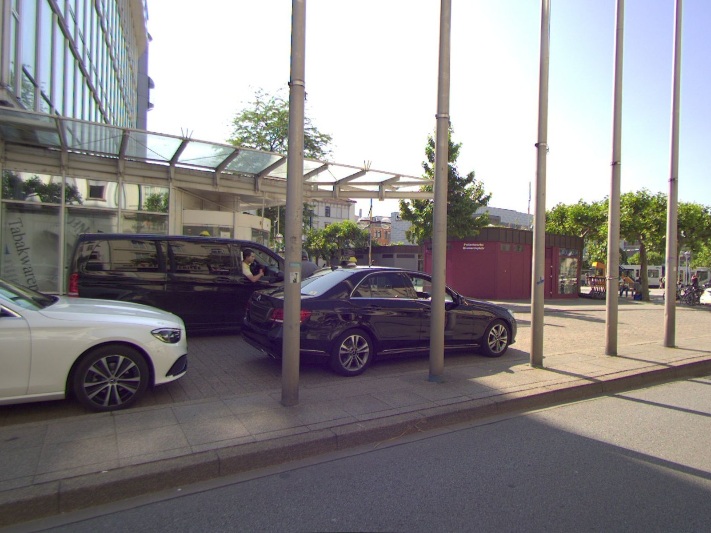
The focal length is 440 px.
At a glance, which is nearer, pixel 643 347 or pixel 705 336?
pixel 643 347

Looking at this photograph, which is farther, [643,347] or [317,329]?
[643,347]

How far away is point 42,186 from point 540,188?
44.3 ft

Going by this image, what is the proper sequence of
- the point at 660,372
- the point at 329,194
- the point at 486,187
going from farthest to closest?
the point at 486,187 > the point at 329,194 > the point at 660,372

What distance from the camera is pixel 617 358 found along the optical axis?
22.9 ft

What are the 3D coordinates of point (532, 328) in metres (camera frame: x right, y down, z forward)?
(2.61, 0.89, 6.47)

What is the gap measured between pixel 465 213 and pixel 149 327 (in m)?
15.9

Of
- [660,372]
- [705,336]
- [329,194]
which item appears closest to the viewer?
[660,372]

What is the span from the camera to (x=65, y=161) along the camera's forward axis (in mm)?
11412

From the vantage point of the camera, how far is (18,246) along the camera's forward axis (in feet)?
37.0

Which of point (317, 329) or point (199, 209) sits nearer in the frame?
point (317, 329)

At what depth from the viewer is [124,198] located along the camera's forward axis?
40.0ft

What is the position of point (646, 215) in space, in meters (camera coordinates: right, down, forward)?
(15.14, -2.57, 22.90)

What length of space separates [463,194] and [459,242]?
4.33m

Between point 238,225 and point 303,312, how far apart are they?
9.24m

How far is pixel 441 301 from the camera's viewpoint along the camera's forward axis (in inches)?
206

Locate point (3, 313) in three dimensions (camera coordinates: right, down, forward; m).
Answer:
(-3.15, 0.40, 3.90)

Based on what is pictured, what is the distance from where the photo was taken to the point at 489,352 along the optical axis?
7.39 m

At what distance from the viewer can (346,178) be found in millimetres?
15043

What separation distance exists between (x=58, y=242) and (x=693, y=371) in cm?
1396

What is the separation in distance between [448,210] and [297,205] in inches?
547

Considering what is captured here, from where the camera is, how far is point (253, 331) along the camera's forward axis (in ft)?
19.4

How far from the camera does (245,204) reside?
677 inches
